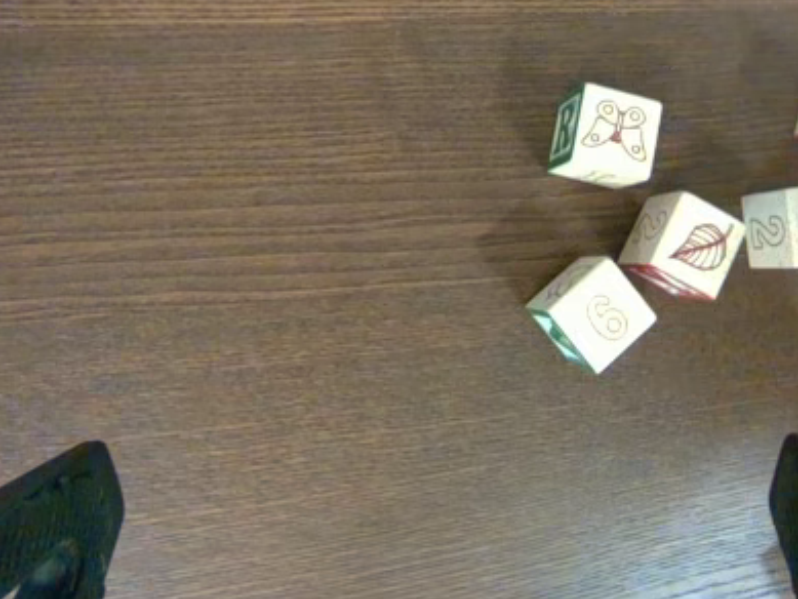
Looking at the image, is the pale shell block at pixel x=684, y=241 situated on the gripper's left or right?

right

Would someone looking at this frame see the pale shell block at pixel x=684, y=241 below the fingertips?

no

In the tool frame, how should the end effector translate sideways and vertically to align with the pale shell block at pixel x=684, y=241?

right: 3.3 inches, down: 1.4 inches

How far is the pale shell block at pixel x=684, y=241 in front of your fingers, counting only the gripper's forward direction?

5.8 inches

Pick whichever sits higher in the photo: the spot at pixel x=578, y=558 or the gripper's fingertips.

the gripper's fingertips

